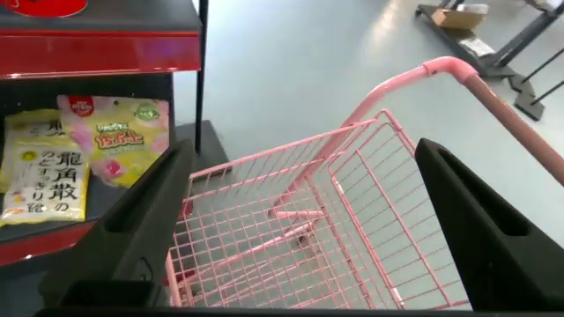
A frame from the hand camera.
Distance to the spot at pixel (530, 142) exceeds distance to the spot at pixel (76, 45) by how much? 22.3 cm
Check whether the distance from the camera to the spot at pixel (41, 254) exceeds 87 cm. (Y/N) N
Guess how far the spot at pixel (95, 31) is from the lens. 27.3 cm
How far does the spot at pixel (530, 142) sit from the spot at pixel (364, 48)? 186.8 cm
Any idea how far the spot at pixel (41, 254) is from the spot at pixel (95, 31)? 49.2 cm
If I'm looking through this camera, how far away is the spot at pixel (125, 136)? 53.2 cm
